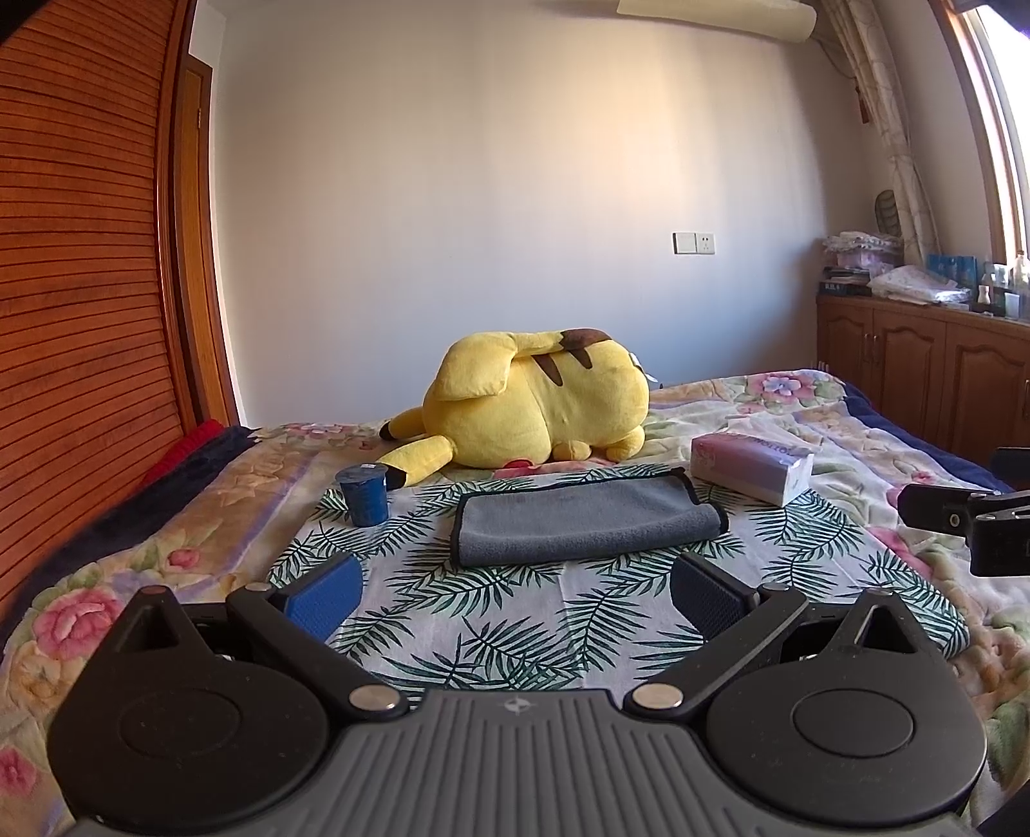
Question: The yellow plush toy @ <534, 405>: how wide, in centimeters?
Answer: 21.4 cm

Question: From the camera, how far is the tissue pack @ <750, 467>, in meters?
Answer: 0.549 m

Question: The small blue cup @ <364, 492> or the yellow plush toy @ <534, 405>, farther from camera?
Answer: The yellow plush toy

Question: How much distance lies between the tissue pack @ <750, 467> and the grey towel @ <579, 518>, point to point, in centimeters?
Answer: 22.6 cm

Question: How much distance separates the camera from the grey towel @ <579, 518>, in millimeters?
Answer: 538 mm

